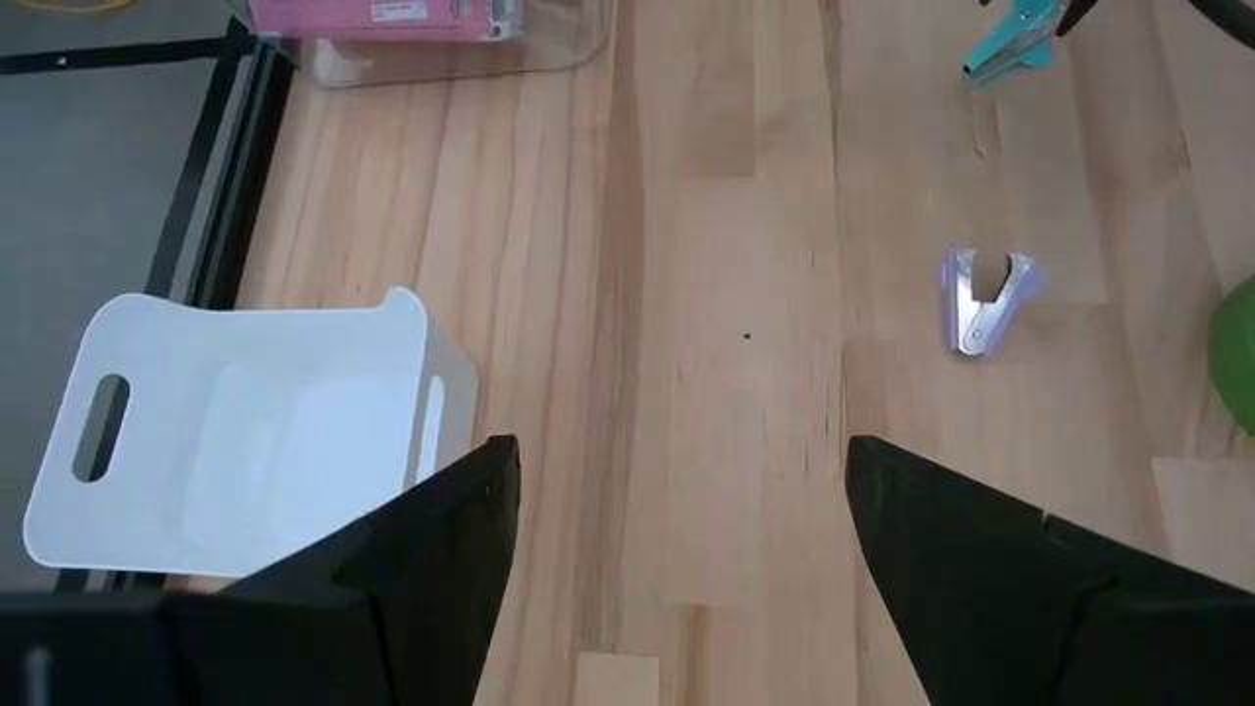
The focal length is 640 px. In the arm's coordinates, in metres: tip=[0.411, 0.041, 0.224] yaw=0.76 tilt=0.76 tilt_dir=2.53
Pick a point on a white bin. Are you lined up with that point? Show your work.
White bin: at (234, 452)
Spot straight below the gripper: (742, 570)
Offset right in the image ~ -0.300 m
Offset up in the image ~ 0.071 m
Image right, in the arm's axes = (cos(yaw), sin(yaw)) = (cos(0.76), sin(0.76)) = (0.725, 0.689)
Image up, in the arm's axes = (-sin(yaw), cos(yaw)) = (-0.689, 0.725)
Move = offset right * image right + offset up * image up = -0.300 * (0.725, 0.689) + 0.071 * (-0.689, 0.725) = (-0.266, -0.155) m
New position = tip + move = (0.411, 0.041) + (-0.266, -0.155) = (0.145, -0.114) m
Length of the move = sqrt((-0.266)**2 + (-0.155)**2) = 0.308 m
Lined up (within 0.02 m)? 0.308 >= 0.02, so no
